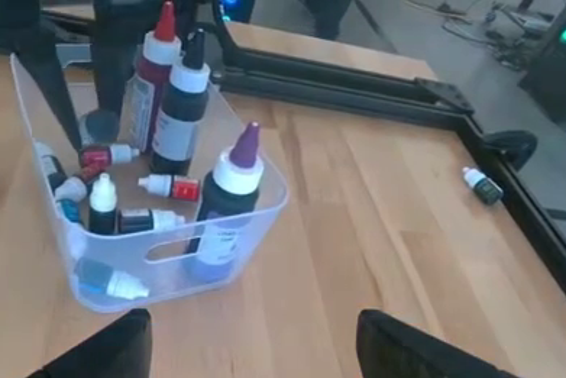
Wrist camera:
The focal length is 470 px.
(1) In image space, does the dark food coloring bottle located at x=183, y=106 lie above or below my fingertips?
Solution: Above.
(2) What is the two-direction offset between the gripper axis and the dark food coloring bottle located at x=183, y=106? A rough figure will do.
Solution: Left: 0.04m and up: 0.04m.
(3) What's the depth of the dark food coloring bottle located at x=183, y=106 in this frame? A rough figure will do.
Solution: 0.33m.
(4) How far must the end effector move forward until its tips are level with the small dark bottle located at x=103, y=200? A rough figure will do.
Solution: 0.21m.
